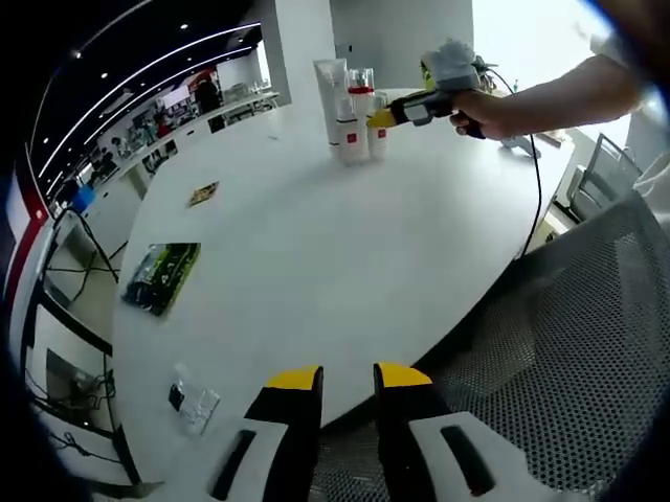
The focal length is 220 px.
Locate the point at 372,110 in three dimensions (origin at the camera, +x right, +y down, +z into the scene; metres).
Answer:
(0.043, -0.249, 0.291)

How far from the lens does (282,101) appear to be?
6.974 ft

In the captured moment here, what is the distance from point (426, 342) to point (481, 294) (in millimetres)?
73

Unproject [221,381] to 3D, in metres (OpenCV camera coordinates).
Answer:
(-0.104, 0.098, 0.146)

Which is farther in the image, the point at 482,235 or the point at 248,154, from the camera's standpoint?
the point at 248,154

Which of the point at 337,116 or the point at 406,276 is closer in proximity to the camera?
the point at 406,276

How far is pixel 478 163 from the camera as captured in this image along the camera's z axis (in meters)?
0.339

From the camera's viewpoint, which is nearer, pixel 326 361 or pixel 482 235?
pixel 326 361

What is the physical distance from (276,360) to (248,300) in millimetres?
67

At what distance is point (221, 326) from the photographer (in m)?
0.178

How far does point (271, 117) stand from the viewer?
71.4 centimetres

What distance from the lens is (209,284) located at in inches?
8.29

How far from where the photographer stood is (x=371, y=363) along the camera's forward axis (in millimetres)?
152

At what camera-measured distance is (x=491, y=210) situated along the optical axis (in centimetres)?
24.9

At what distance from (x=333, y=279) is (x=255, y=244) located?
0.108 m

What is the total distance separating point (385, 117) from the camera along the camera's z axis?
274 millimetres

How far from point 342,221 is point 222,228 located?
0.168 meters
